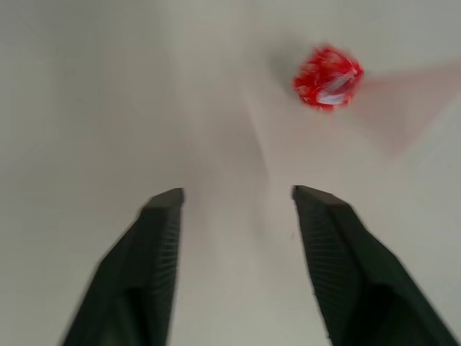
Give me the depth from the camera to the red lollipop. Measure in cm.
13.0
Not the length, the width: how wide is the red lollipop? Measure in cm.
2.9
